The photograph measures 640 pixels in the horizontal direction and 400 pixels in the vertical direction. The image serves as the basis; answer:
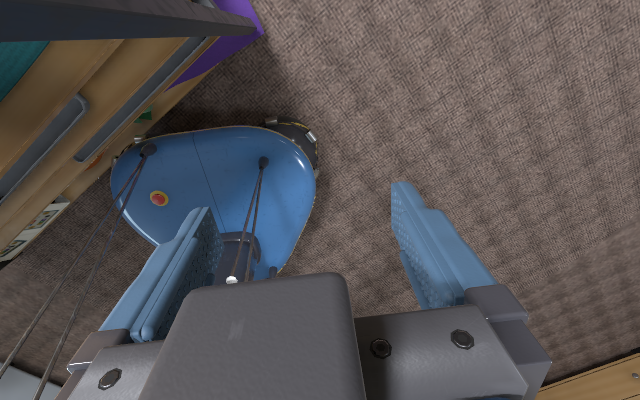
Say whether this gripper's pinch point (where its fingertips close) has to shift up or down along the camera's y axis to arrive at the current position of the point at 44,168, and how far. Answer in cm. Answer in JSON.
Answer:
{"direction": "up", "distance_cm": 6.0}

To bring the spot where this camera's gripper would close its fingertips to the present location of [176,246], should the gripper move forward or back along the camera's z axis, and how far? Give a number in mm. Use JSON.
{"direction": "back", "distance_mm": 36}

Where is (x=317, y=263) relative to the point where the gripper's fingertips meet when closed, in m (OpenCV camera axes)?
(-0.002, 0.275, 1.135)

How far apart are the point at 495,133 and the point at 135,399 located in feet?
3.935

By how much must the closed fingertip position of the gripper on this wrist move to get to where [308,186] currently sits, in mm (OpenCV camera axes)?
(-23, -46, 640)

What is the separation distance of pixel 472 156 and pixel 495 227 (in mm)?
375

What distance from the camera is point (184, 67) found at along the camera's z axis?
1.821ft

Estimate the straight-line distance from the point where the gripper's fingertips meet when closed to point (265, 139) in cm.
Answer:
60.5

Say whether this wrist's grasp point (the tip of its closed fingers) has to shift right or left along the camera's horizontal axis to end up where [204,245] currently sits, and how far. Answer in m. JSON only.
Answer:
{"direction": "left", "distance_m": 0.047}

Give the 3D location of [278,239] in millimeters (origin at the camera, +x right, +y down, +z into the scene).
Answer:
(-127, 121, 881)

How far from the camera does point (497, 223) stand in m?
1.222

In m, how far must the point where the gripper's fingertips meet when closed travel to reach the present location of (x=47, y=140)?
0.513

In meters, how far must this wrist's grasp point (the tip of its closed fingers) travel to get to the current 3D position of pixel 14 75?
0.300

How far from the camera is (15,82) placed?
257 mm

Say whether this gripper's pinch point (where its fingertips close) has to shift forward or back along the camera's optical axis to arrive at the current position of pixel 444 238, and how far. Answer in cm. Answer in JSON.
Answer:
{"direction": "back", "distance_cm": 5.2}

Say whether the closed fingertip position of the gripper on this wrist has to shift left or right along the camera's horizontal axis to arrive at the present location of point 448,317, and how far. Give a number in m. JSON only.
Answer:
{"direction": "right", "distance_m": 0.039}

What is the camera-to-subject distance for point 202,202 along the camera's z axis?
806mm

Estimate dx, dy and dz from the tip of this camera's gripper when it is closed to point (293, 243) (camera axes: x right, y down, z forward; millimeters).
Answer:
(-73, 126, 737)

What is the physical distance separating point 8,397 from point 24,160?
1806mm

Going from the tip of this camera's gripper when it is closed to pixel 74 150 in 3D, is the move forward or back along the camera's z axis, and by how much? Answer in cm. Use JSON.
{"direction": "forward", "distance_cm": 30.2}
